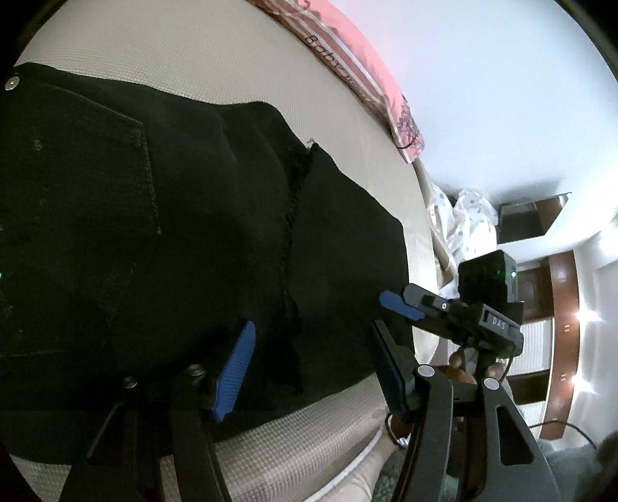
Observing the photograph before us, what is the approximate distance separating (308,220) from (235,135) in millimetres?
93

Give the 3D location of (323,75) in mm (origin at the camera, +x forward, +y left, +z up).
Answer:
(312, -22, 312)

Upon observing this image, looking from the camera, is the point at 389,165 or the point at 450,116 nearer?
the point at 389,165

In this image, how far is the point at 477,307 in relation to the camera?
0.519ft

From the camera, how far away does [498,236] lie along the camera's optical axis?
1.443 metres

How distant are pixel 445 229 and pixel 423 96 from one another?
25.17 inches

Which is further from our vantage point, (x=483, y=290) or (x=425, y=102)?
(x=425, y=102)

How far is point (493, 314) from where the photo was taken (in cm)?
15.5

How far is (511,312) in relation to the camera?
0.603ft

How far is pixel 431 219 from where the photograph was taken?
0.899 m

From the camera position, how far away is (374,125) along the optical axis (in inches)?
17.92

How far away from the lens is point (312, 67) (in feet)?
0.946

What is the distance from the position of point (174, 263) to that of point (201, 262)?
0.016 meters

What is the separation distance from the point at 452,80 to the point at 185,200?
30.91 inches

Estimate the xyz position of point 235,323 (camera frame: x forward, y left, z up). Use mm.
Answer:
(130, 43, -36)

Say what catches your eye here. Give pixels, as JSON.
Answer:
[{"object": "pink blanket", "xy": [348, 50]}]

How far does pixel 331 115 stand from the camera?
305 millimetres

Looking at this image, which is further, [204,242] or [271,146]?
[271,146]
